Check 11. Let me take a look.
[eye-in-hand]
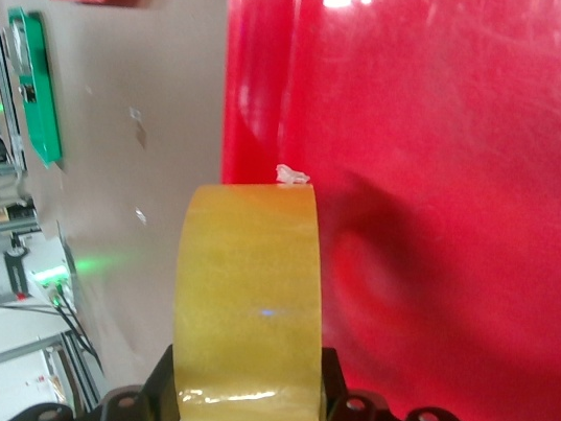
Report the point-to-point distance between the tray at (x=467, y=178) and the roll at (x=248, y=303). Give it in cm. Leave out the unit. 10.1
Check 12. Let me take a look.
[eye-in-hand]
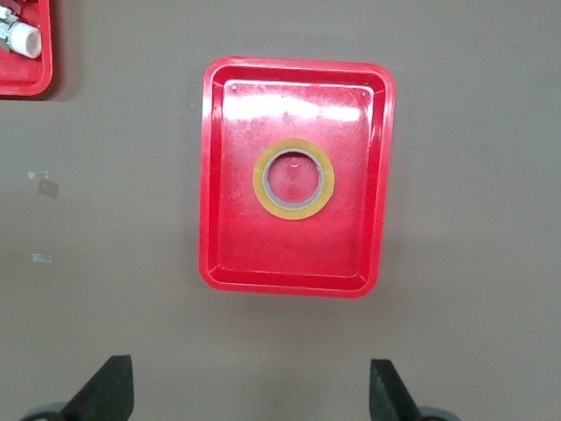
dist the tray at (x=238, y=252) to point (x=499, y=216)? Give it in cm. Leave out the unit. 39.5
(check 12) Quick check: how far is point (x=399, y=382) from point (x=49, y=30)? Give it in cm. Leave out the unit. 63.5
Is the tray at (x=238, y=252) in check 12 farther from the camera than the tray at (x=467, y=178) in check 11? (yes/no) Yes
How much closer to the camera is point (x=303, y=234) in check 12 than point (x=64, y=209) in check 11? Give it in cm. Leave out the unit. 43.0
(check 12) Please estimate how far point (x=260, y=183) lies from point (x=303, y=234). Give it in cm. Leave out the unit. 10.4
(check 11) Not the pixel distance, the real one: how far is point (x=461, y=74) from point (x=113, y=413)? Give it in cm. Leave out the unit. 16.4
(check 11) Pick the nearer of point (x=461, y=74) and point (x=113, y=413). point (x=113, y=413)
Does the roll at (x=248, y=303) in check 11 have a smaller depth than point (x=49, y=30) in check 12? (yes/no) Yes
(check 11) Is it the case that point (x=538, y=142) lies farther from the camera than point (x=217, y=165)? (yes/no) No
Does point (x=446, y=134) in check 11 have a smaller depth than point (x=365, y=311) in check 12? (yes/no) Yes
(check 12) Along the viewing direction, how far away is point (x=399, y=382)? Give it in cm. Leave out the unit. 12.8
